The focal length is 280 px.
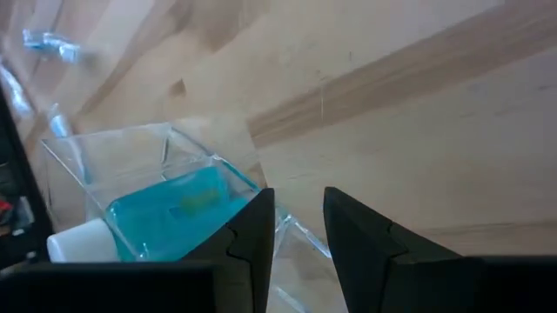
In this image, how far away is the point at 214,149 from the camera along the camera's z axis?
0.191m

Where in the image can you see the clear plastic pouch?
(149,174)

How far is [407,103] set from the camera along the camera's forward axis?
0.113 m

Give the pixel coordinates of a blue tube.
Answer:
(182, 209)

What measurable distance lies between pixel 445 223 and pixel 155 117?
0.208 m

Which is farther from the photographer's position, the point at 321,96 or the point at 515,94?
the point at 321,96

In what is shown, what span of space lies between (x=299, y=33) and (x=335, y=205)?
8.6 centimetres

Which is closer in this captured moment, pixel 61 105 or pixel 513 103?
pixel 513 103

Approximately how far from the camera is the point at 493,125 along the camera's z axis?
9.8 cm

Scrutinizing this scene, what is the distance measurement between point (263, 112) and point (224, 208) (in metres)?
0.060

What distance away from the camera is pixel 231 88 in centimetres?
16.9

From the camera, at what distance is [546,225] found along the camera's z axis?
0.095 metres

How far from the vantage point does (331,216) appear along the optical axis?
0.311ft

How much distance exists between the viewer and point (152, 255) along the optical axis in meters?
0.128

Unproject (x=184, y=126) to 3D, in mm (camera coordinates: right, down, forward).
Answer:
(-67, -20, 206)

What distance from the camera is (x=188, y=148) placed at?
209 millimetres

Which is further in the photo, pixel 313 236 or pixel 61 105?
pixel 61 105

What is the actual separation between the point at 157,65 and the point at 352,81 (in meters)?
0.153

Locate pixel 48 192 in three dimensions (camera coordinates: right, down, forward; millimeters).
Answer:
(-404, 68, 496)
